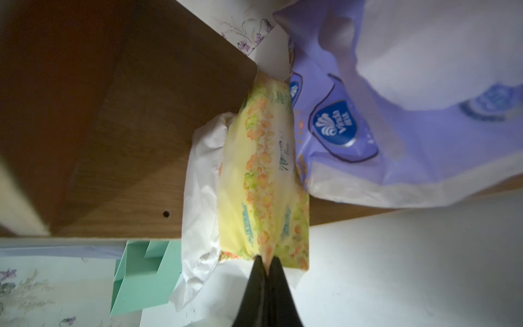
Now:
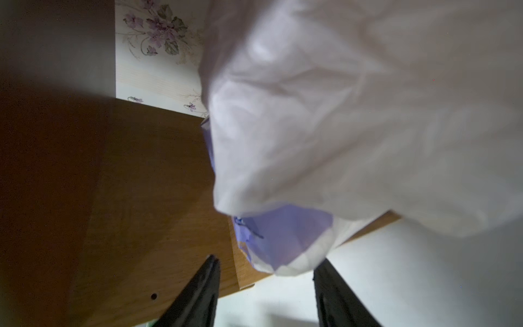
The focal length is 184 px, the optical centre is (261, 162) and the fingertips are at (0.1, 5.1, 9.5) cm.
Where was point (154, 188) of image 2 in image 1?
[180, 100]
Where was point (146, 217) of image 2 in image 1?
[168, 127]
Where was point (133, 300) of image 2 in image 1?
[143, 210]
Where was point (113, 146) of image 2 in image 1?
[141, 32]
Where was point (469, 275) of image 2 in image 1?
out of view
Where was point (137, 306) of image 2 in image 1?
[147, 218]
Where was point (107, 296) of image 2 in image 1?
[115, 195]
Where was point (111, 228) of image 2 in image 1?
[127, 122]
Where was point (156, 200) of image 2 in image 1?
[180, 113]
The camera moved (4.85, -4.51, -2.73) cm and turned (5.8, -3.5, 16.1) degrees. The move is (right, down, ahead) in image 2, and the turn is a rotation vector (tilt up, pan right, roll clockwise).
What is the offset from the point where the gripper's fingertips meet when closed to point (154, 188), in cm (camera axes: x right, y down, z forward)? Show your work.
In image 1: (180, 100)
Lens distortion: small, but non-square pixels can throw off triangulation
Depth by eye ≈ 21.8 cm
Right of the camera ≈ -12.8 cm
Down from the camera ≈ 2.9 cm
Offset = (right, down, depth) - fingertips = (-12.8, 2.9, 21.8) - (0.1, 5.1, 9.5) = (-12.9, -2.2, 12.3) cm
If I closed now, would that point be between the fingertips? no
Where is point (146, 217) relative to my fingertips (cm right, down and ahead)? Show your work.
In image 1: (168, 127)
Lens distortion: small, but non-square pixels can throw off triangulation
Depth by eye ≈ 19.8 cm
Right of the camera ≈ -12.5 cm
Down from the camera ≈ 5.5 cm
Offset = (right, down, depth) - fingertips = (-12.5, 5.5, 19.8) - (0.1, 5.1, 9.5) = (-12.6, 0.4, 10.3) cm
If I closed now, would that point be between the fingertips? no
